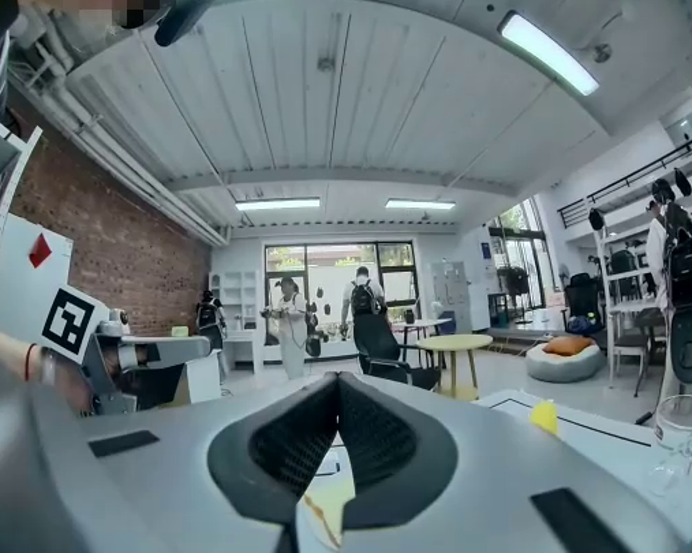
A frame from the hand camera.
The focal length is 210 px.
In this picture, how far from the camera is pixel (292, 234)? Answer: approx. 14.2 feet
Could you estimate how far pixel (346, 115) is from the camera? Answer: approx. 5.8 feet
Answer this for the image: pixel (309, 131) closer to the camera than pixel (205, 183)? Write 1 for yes and 0 for no. Answer: 1
